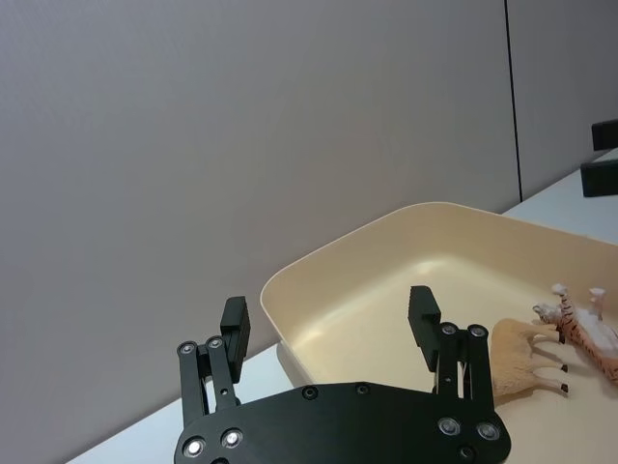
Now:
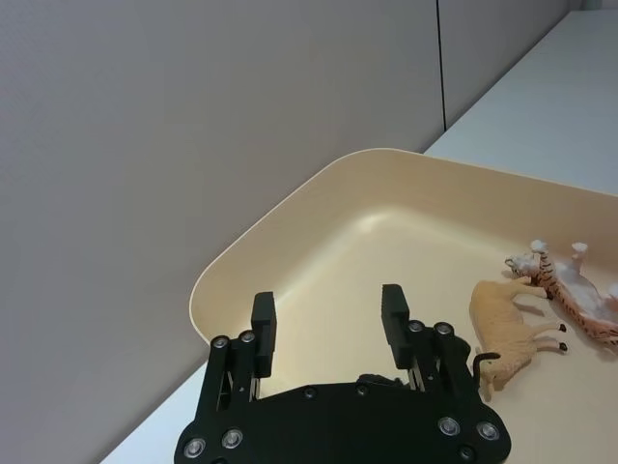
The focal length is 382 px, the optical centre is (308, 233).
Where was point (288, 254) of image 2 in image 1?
[348, 275]
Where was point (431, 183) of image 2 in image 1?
[483, 235]
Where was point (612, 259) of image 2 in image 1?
out of view
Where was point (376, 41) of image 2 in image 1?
[445, 118]
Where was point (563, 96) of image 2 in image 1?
out of view
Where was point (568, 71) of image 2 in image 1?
out of view
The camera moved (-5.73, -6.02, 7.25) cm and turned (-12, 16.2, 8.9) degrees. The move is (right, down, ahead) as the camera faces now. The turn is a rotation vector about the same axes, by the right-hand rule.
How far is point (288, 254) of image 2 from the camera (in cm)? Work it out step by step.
In image 1: (348, 275)
Lens distortion: small
Without the rotation = (348, 275) rotated by (12, -16.2, -8.9) degrees = (239, 196)
Shift in y = 196 - 254 = -58 px
Pixels from centre = 196 - 233 = -37 px
Depth = (focal length · move down - pixels from centre · move ahead) / shift = (382 · (-6.02) - (-37) · 7.25) / (-58) = (-2299.64 - (-268.25)) / (-58) = -2031.39 / (-58) = 35.0 cm
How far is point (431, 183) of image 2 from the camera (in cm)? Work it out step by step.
In image 1: (483, 235)
Lens distortion: small
Without the rotation = (483, 235) rotated by (12, -16.2, -8.9) degrees = (360, 139)
Shift in x = 360 - 431 = -71 px
Pixels from centre = 360 - 308 = 52 px
Depth = (focal length · move right - pixels from centre · move ahead) / shift = (382 · (-5.73) - 52 · 7.25) / (-71) = (-2188.86 - 377) / (-71) = -2565.86 / (-71) = 36.1 cm
